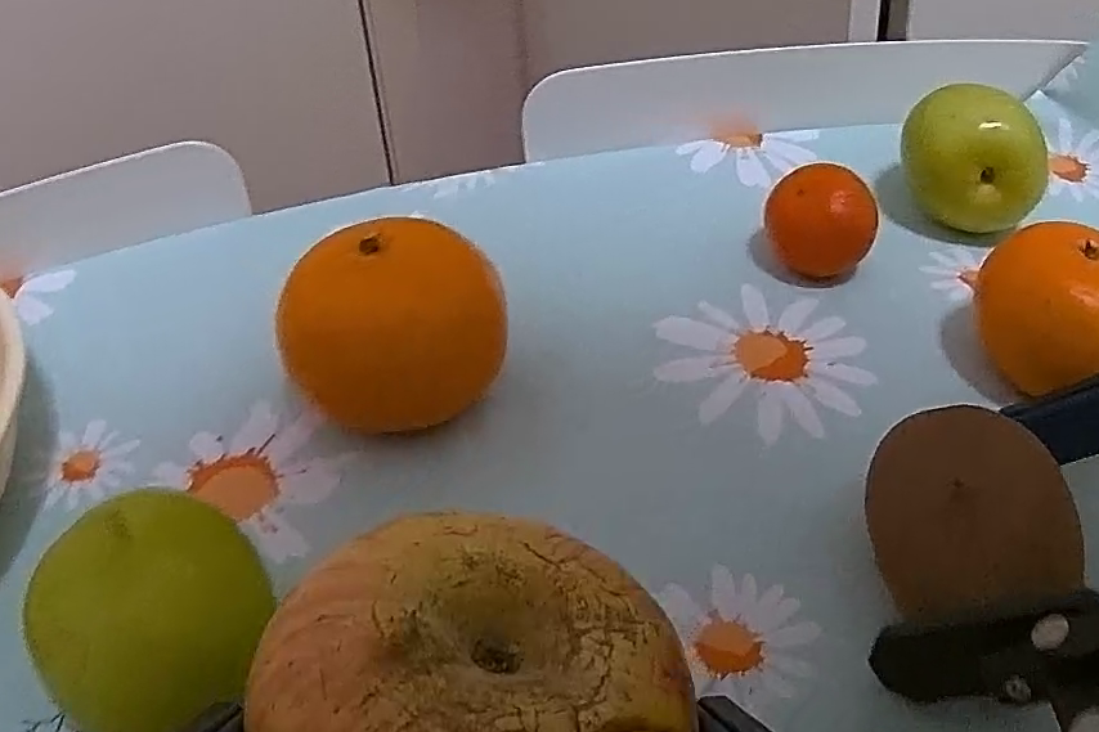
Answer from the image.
Order the dull green apple at pixel (147, 607) and the small tangerine by distance to the camera: which is closest? Use a full sentence.
The nearer to the camera, of the dull green apple at pixel (147, 607) and the small tangerine, is the dull green apple.
Estimate the real-world distance between the large orange at pixel (391, 324) and the small tangerine at pixel (822, 219). (in metres) Use a full sentence.
The segment joining the large orange and the small tangerine has a length of 0.141 m.
Depth estimate for the shiny green apple at pixel (974, 157), please. (in metres) Use a full sentence.
The depth of the shiny green apple at pixel (974, 157) is 0.274 m.
Estimate the camera's range to the daisy-print tablecloth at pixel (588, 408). (in metres) Use a full sentence.
In this image, the depth of the daisy-print tablecloth is roughly 0.258 m.
need width of the large orange
(in metres) Use a full sentence.
The breadth of the large orange is about 0.058 m.
checking depth order, the large orange or the big wrinkled apple at pixel (472, 730) nearer the camera? Use a full sentence.
Weighing the large orange against the big wrinkled apple at pixel (472, 730) for camera distance, the nearer is the big wrinkled apple.
